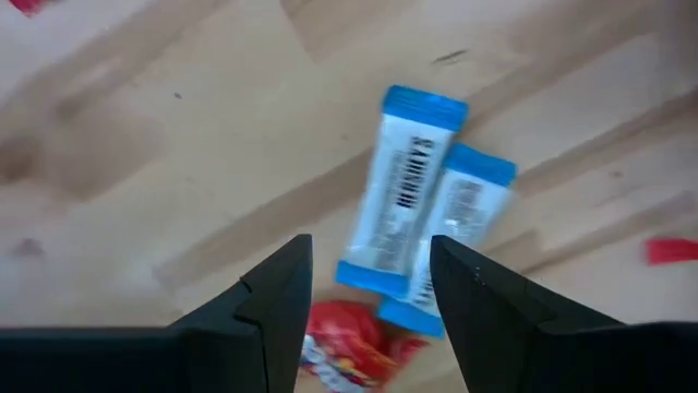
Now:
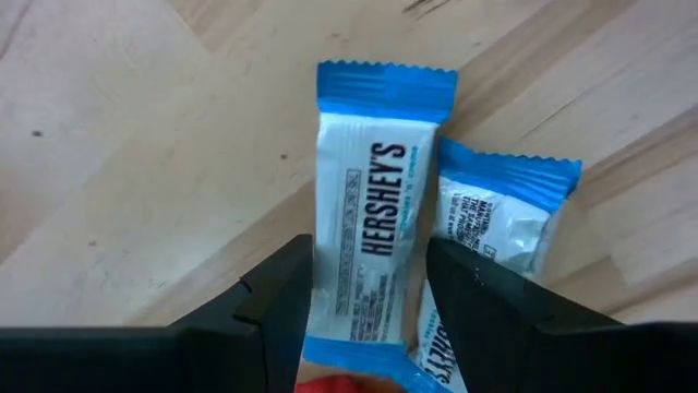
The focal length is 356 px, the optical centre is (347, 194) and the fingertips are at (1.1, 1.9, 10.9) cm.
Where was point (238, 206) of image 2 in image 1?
[310, 165]
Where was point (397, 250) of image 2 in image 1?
[419, 205]
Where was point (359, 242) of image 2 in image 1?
[395, 197]
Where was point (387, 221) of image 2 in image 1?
[414, 185]
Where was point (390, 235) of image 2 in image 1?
[416, 195]
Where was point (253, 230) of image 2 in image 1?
[319, 180]
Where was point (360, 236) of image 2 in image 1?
[396, 193]
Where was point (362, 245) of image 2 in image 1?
[397, 199]
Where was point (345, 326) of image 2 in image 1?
[372, 256]
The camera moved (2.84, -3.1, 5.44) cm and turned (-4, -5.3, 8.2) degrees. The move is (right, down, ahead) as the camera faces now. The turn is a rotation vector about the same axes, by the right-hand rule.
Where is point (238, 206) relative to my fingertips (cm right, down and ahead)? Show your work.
Same point in image 1: (310, 165)
Lens distortion: small
With the camera's turn undone = (310, 165) rotated by (4, 5.3, -8.2) degrees = (337, 143)
Shift in x = 337 − 238 = 99 px
Pixels from centre = 337 − 347 = -10 px
Depth = (focal length × move right − pixels from centre × move ahead) ÷ shift = (356 × 2.84 − (-10) × 5.44) ÷ 99 = (1011.04 − (-54.4)) ÷ 99 = 1065.44 ÷ 99 = 10.8 cm
Right of the camera = (x − centre x) × depth ÷ focal length = (238 − 347) × 10.8 ÷ 356 = -3.3 cm
Down from the camera = (y − centre y) × depth ÷ focal length = (206 − 194) × 10.8 ÷ 356 = 0.4 cm
From the fingertips = (right, down, depth) − fingertips = (-3.3, 0.4, 10.8) − (1.1, 1.9, 10.9) = (-4.4, -1.5, -0.1) cm
Between the fingers? maybe
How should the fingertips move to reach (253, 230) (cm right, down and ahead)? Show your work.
Same point in image 1: (319, 180)
Lens distortion: small
With the camera's turn undone = (319, 180) rotated by (4, 5.3, -8.2) degrees = (348, 157)
Shift in x = 348 − 253 = 95 px
Pixels from centre = 348 − 347 = 1 px
Depth = (focal length × move right − pixels from centre × move ahead) ÷ shift = (356 × 2.84 − 1 × 5.44) ÷ 95 = (1011.04 − 5.44) ÷ 95 = 1005.6 ÷ 95 = 10.6 cm
Right of the camera = (x − centre x) × depth ÷ focal length = (253 − 347) × 10.6 ÷ 356 = -2.8 cm
Down from the camera = (y − centre y) × depth ÷ focal length = (230 − 194) × 10.6 ÷ 356 = 1.1 cm
From the fingertips = (right, down, depth) − fingertips = (-2.8, 1.1, 10.6) − (1.1, 1.9, 10.9) = (-3.9, -0.8, -0.3) cm
Between the fingers? maybe
